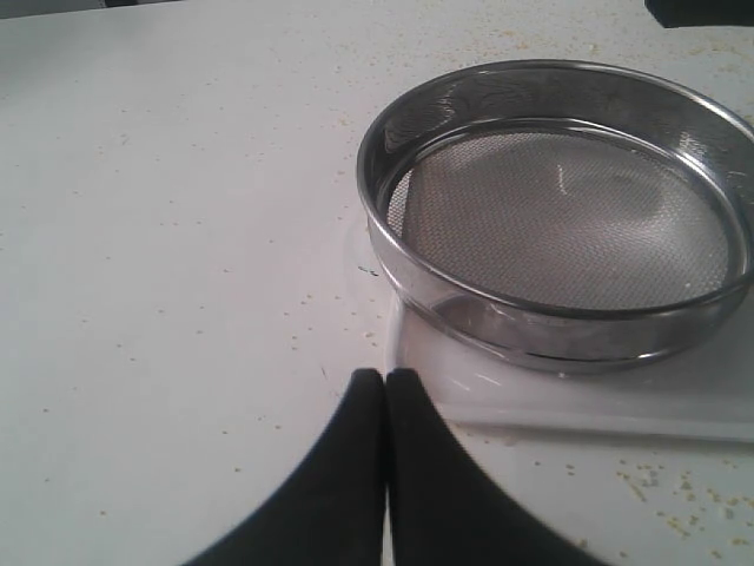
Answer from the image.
How far across, left or right, is the white tray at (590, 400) from the jaws?
Answer: right by 9.3 centimetres
What's the lateral misalignment of the sieve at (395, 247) relative to the jaws?
Answer: right by 0.7 centimetres
From the tips of the fingers, how far forward along the approach axis is the white tray?
Answer: 11.8 centimetres
tcp to the sieve along the approach axis, how far
Answer: 14.5 centimetres
